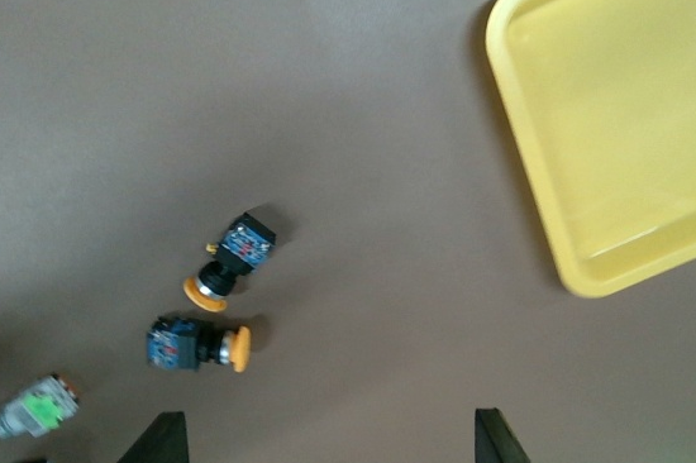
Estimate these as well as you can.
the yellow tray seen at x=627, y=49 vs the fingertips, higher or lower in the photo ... Higher
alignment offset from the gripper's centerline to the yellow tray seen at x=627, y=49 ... Right 22 centimetres; up 18 centimetres
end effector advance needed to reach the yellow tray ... 23 centimetres
